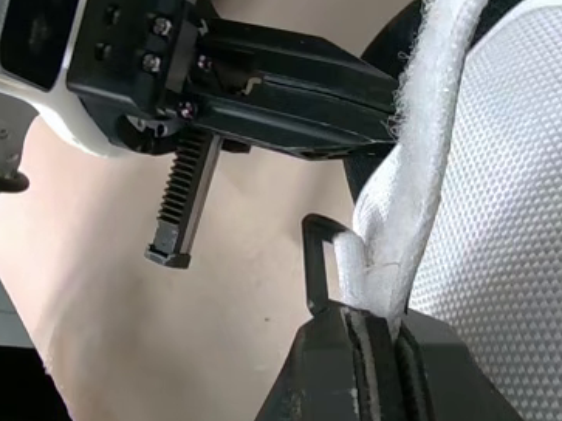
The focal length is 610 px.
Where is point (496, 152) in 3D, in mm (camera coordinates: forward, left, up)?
(125, -44, 12)

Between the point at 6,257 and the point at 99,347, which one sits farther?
the point at 6,257

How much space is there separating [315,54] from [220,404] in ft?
0.455

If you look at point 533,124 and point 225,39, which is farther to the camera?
point 225,39

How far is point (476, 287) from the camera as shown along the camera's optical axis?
113 millimetres

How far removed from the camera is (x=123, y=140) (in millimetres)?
183

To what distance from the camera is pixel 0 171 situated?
23.9 centimetres

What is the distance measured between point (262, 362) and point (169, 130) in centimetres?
9.0

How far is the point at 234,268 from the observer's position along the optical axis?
24.2cm

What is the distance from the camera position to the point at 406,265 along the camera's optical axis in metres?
0.082

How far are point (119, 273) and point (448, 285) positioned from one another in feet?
0.724

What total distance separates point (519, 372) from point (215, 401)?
0.157 metres

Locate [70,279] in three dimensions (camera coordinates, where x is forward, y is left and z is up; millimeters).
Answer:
(345, 118, -39)

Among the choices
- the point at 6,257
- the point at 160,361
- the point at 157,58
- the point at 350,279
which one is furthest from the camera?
the point at 6,257

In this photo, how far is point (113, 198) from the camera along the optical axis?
1.077ft

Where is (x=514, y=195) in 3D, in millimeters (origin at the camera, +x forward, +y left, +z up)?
(117, -45, 3)

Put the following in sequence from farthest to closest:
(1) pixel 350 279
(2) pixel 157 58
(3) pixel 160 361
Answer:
(3) pixel 160 361, (2) pixel 157 58, (1) pixel 350 279

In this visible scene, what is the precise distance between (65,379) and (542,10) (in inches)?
11.45

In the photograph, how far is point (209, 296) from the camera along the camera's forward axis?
25.0 cm

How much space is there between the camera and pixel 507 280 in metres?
0.109

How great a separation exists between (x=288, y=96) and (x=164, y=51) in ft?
0.111

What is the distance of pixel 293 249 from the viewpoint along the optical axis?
0.223 metres

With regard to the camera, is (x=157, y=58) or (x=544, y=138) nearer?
(x=544, y=138)
